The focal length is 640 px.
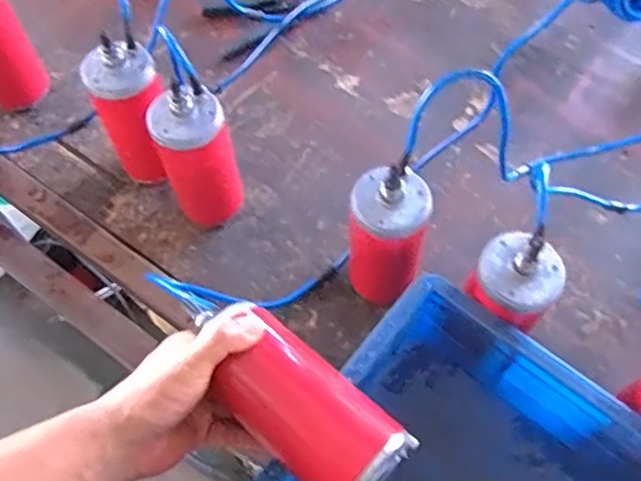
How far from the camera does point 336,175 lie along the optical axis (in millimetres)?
803

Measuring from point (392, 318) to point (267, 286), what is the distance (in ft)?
0.694

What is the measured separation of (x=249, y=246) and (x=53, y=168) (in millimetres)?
273

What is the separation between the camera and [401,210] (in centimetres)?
57.6

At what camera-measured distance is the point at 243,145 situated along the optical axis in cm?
82.2

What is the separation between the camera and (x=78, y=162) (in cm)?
81.5

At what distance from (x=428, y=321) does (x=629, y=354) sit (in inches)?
9.72

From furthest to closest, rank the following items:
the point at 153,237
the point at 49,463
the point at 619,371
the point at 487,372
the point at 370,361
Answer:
1. the point at 153,237
2. the point at 619,371
3. the point at 487,372
4. the point at 370,361
5. the point at 49,463

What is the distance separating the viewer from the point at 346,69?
874 mm

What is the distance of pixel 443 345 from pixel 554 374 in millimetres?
111

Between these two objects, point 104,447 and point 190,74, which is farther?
point 190,74

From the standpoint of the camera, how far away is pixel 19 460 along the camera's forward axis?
0.413 m

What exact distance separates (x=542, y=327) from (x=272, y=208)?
345 millimetres

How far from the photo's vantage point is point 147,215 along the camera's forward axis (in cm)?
79.1

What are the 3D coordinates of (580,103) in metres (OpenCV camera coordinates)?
(0.346, -0.183, 0.835)

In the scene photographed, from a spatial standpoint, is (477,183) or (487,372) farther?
(477,183)

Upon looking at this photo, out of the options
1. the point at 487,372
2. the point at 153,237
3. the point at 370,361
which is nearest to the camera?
the point at 370,361

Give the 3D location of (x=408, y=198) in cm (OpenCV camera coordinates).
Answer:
(8.0, -3.8, 57.7)

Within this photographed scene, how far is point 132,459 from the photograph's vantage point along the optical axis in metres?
0.449

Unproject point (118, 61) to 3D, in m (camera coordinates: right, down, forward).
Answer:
(-0.208, -0.184, 0.657)

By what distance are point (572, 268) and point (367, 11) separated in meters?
0.477

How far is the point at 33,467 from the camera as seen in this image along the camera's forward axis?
415 millimetres

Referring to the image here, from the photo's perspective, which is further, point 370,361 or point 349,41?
point 349,41
